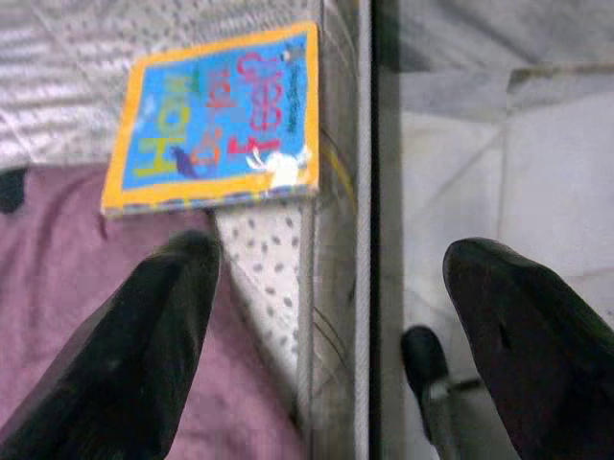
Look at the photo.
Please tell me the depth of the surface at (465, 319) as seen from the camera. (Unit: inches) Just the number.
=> 3.7
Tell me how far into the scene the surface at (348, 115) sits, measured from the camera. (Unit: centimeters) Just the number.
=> 35.1
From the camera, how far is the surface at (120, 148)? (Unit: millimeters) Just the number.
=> 342
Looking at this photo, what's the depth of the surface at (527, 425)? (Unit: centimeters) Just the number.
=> 7.0
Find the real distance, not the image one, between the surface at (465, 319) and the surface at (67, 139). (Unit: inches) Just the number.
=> 16.2
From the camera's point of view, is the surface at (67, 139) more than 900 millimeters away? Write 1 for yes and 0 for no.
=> 0
